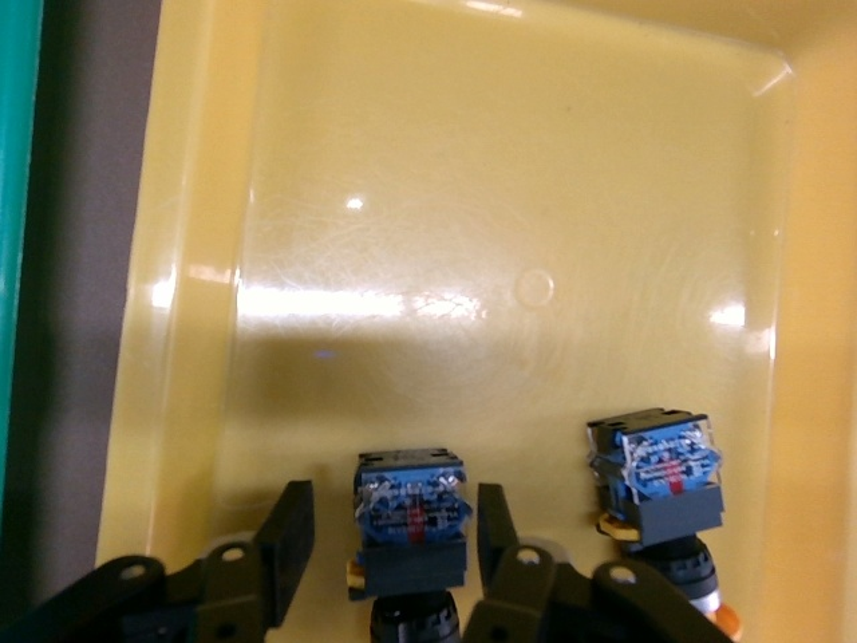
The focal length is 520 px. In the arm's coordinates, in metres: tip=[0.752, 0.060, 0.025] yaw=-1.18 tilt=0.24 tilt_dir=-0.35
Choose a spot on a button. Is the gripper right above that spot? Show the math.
Button: at (411, 517)
Going straight down, the gripper lands at: (397, 512)
Offset right in the picture ~ 0.004 m
Offset up in the picture ~ -0.002 m
Picture right, in the arm's axes = (cos(yaw), sin(yaw)) = (cos(-1.18), sin(-1.18)) = (0.381, -0.925)
Picture up, in the arm's axes = (-sin(yaw), cos(yaw)) = (0.925, 0.381)
Move = offset right * picture right + offset up * picture up = 0.004 * (0.381, -0.925) + (-0.002) * (0.925, 0.381) = (0.000, -0.004) m
Target = tip + move = (0.752, 0.060) + (0.000, -0.004) = (0.752, 0.056) m
Distance to move = sqrt(0.000**2 + (-0.004)**2) = 0.004 m
Lined up (within 0.02 m)? 0.004 < 0.02, so yes
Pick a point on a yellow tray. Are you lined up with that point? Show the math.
Yellow tray: at (469, 202)
Going straight down, the gripper lands at: (397, 512)
Offset right in the picture ~ 0.030 m
Offset up in the picture ~ 0.106 m
Picture right, in the arm's axes = (cos(yaw), sin(yaw)) = (cos(-1.18), sin(-1.18)) = (0.381, -0.925)
Picture up, in the arm's axes = (-sin(yaw), cos(yaw)) = (0.925, 0.381)
Move = offset right * picture right + offset up * picture up = 0.030 * (0.381, -0.925) + 0.106 * (0.925, 0.381) = (0.109, 0.013) m
Target = tip + move = (0.752, 0.060) + (0.109, 0.013) = (0.861, 0.073) m
Distance to move = sqrt(0.109**2 + 0.013**2) = 0.110 m
Lined up (within 0.02 m)? 0.110 >= 0.02, so no
